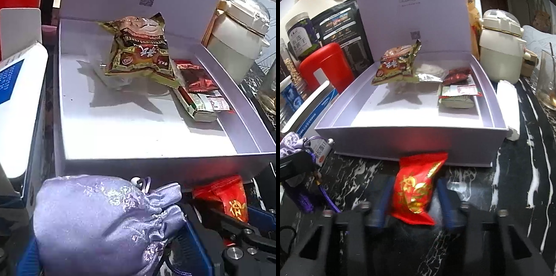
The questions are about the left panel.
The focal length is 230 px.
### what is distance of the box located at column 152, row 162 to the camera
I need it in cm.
Looks like 16.1 centimeters.

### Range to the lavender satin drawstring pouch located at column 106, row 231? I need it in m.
Estimated at 0.083 meters.

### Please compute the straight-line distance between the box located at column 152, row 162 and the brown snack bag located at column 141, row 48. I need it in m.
Roughly 0.124 meters in a straight line.

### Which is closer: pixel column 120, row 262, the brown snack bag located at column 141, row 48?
Pixel column 120, row 262 is nearer.

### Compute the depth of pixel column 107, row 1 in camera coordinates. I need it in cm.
Maybe 26.4 centimeters.

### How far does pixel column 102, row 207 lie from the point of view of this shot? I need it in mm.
The depth is 87 millimeters.

